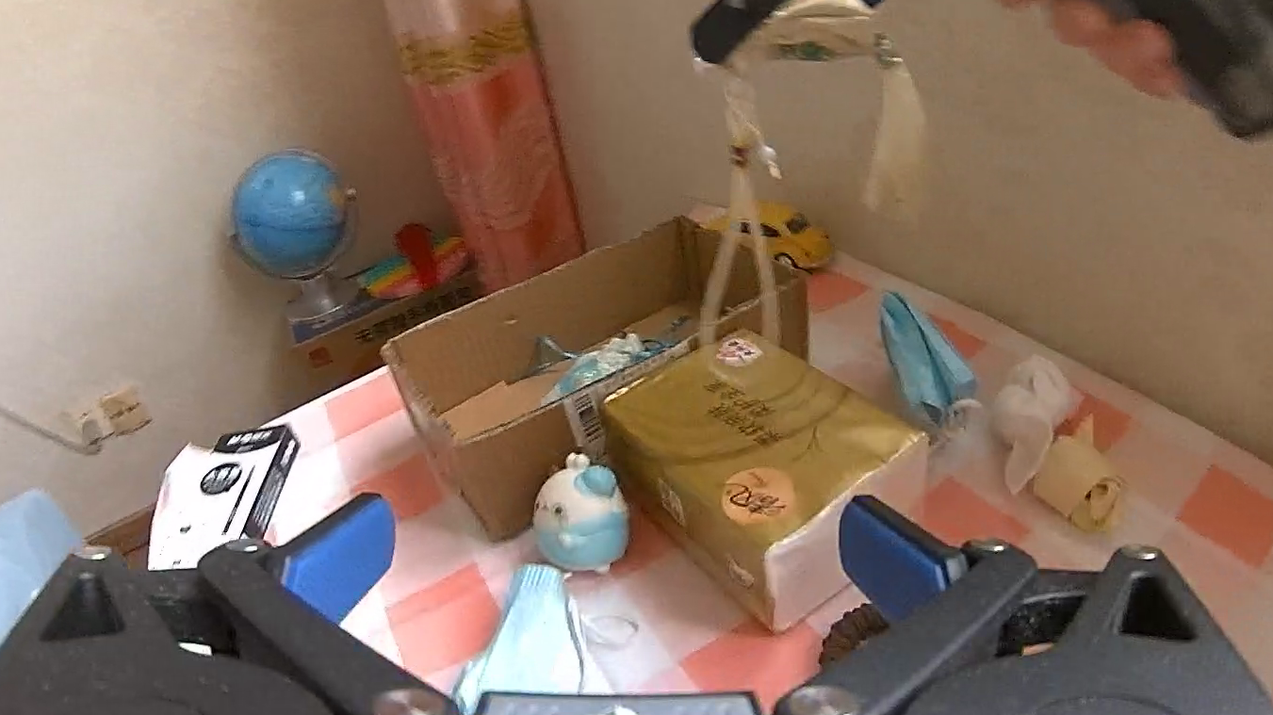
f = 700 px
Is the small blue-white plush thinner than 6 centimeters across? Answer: Yes.
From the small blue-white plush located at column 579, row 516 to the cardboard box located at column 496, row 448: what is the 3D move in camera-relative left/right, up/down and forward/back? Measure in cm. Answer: 4.1 left / 2.7 up / 2.2 forward
